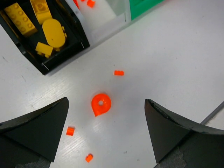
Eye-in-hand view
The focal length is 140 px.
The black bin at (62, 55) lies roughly 7 in from the fingertips.
